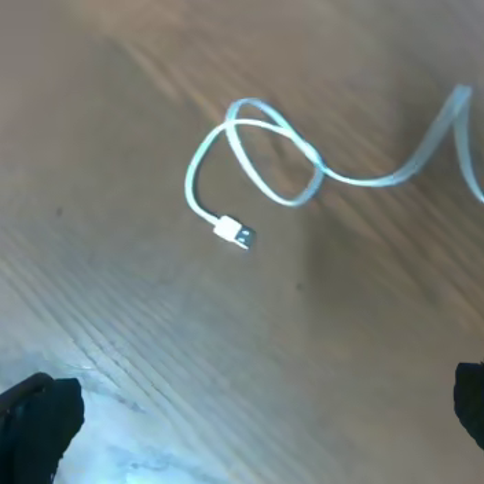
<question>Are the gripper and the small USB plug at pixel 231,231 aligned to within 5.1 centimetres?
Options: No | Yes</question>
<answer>No</answer>
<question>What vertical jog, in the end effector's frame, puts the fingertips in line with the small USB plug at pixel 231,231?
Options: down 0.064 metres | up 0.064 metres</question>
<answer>down 0.064 metres</answer>
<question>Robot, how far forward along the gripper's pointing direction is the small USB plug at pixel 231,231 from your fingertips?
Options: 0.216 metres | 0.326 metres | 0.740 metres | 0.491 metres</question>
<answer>0.216 metres</answer>
